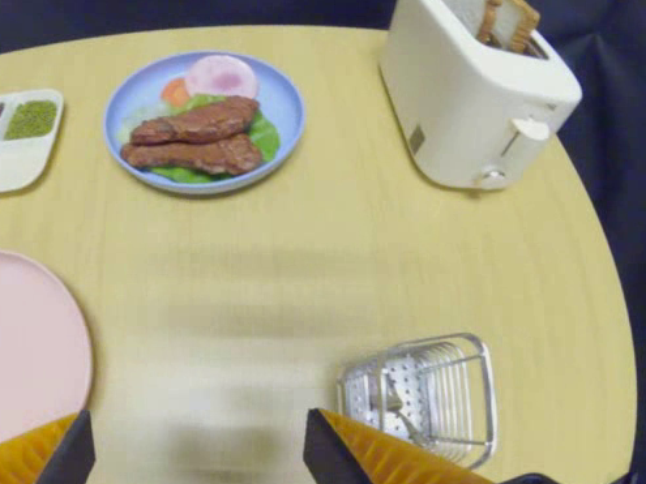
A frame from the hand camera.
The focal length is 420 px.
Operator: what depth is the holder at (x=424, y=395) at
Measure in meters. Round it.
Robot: It's 0.32 m away.
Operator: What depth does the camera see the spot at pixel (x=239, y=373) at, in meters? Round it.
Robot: Depth: 0.31 m.
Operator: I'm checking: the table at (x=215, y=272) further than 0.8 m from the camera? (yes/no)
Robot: No.
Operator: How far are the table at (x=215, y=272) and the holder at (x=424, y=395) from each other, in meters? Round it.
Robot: Best guess: 0.22 m.
